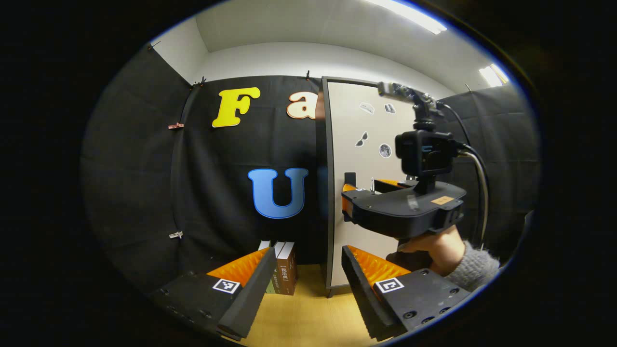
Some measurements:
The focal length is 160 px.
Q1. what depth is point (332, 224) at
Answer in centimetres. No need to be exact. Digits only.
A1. 44

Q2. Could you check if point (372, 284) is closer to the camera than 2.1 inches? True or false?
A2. False

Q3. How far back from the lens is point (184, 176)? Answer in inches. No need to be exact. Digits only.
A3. 27

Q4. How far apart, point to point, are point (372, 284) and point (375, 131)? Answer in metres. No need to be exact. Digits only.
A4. 0.46

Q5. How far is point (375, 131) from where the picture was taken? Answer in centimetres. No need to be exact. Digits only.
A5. 43

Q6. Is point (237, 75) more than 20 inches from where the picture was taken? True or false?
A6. True

